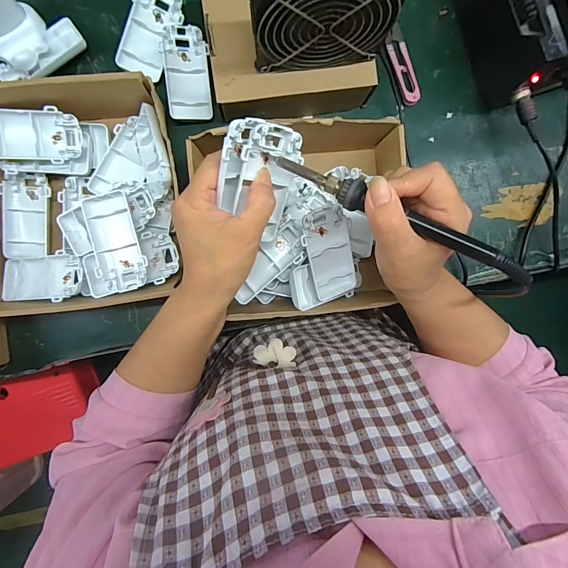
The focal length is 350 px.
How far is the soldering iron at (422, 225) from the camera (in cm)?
25.3
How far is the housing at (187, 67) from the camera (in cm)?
37.6
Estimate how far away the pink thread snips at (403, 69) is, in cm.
40.0
